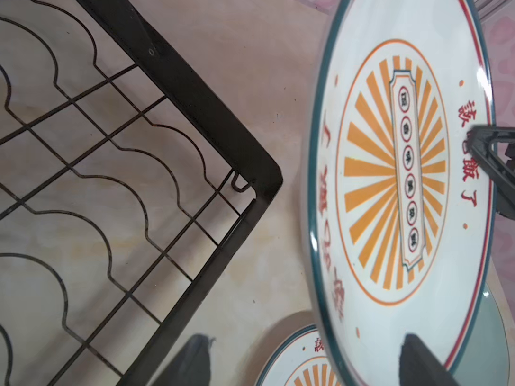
Operator: Which way should the camera turn, left or right, for the teal-rimmed white plate at <397, 210> to still be visible after whatever is at the centre of the current view has left the frame?
Robot: right
Operator: Pushing the rack at <59, 208> rightward: does that bring it nearer the image centre?
Robot: yes
